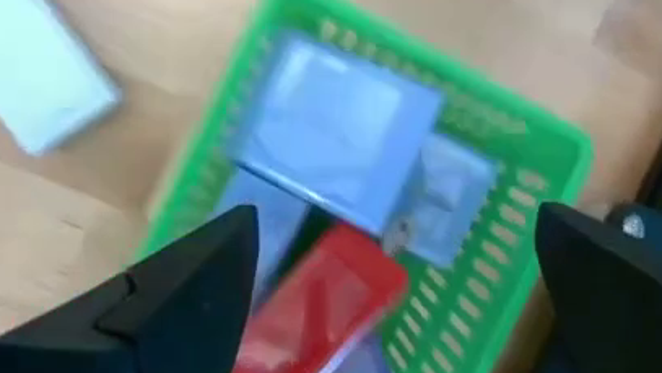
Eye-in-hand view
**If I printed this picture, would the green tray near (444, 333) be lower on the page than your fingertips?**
yes

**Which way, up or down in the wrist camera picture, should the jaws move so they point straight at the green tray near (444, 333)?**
down

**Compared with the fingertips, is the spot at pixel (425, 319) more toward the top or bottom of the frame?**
bottom

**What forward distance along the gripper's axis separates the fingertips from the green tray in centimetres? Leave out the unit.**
5.6

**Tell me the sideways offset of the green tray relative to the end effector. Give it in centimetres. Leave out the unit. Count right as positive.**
2.2

